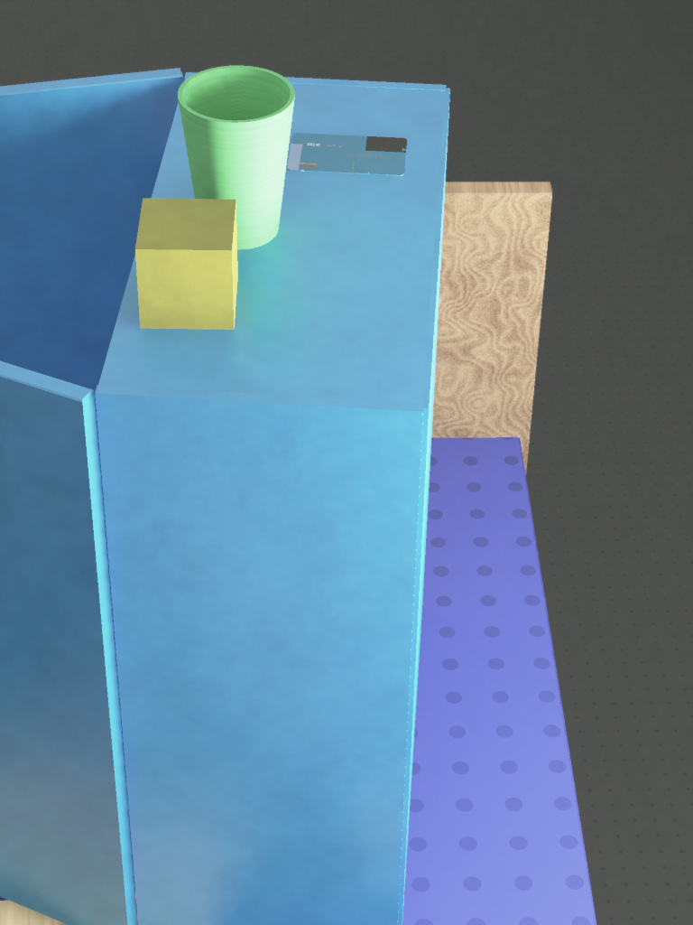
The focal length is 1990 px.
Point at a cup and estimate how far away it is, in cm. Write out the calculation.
Position in the image: (239, 145)
Edge pixels: (187, 150), (286, 162)
Apparent span = sqrt((286 - 187)^2 + (162 - 150)^2) = 100 px
True span: about 6.8 cm
Distance = focal length * true span / apparent span = 1990 * 6.8 / 100 = 135.3 cm
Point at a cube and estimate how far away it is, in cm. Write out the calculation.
Position in the image: (187, 264)
Edge pixels: (185, 328), (187, 198)
Apparent span = sqrt((187 - 185)^2 + (328 - 198)^2) = 130 px
True span: about 8.5 cm
Distance = focal length * true span / apparent span = 1990 * 8.5 / 130 = 130.1 cm
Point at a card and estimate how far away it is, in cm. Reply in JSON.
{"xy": [347, 154], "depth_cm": 147.1}
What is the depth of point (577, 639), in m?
2.893
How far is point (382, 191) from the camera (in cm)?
143.2
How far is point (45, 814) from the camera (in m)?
1.522
